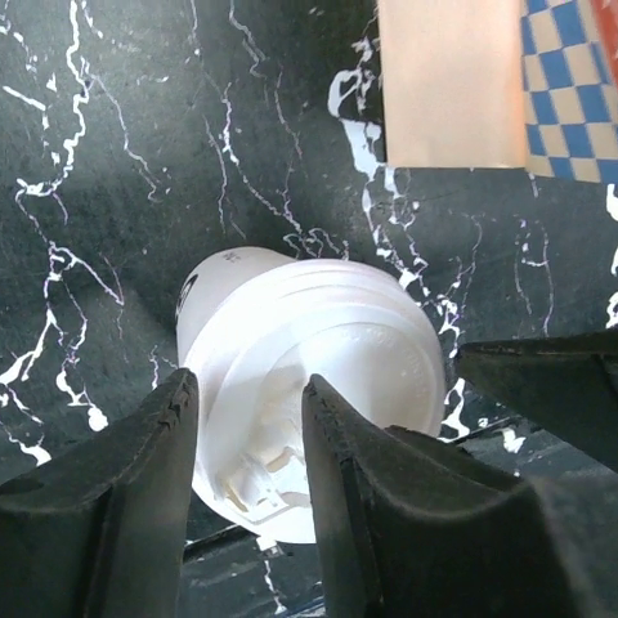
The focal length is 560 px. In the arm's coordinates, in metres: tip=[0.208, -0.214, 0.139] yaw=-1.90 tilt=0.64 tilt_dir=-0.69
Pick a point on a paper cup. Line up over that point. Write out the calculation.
Paper cup: at (317, 316)
Going straight down, the gripper lands at: (246, 378)
Offset right in the picture ≈ 0.019 m
Offset up in the picture ≈ 0.017 m
Picture right, in the arm's axes = (cos(yaw), sin(yaw)) = (cos(-1.90), sin(-1.90)) = (-0.323, -0.946)
Picture up, in the arm's axes = (-sin(yaw), cos(yaw)) = (0.946, -0.323)
Move = offset right × picture right + offset up × picture up = 0.019 × (-0.323, -0.946) + 0.017 × (0.946, -0.323) = (0.010, -0.023) m
New position = tip + move = (0.208, -0.214) + (0.010, -0.023) = (0.218, -0.237) m
Distance to move = √(0.010² + (-0.023)²) = 0.025 m
Lined up before moving (within 0.02 m)? 0.025 ≥ 0.02, so no
